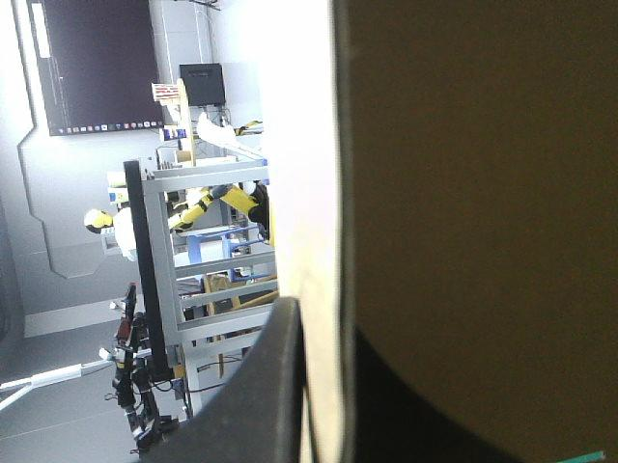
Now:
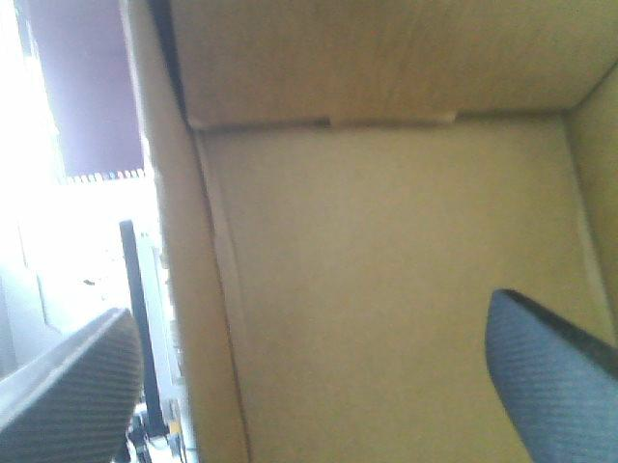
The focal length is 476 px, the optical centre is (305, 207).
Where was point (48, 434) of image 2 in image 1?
on the gripper
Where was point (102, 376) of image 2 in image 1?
on the gripper
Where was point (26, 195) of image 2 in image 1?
out of view
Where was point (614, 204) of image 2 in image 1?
out of view
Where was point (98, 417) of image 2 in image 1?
on the gripper
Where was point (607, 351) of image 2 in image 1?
on the gripper
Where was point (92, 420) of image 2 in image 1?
on the gripper
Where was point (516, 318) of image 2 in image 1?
on the gripper
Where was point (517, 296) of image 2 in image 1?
on the gripper
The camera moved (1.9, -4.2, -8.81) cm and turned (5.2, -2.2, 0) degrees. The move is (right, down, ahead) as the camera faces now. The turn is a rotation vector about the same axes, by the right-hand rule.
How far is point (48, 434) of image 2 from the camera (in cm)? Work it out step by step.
Match in image 1: it moves with the camera, so can't triangulate
Estimated depth ≈ 8.2 cm
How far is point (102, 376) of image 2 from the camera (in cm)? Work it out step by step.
Match in image 1: it moves with the camera, so can't triangulate
Estimated depth ≈ 10.0 cm
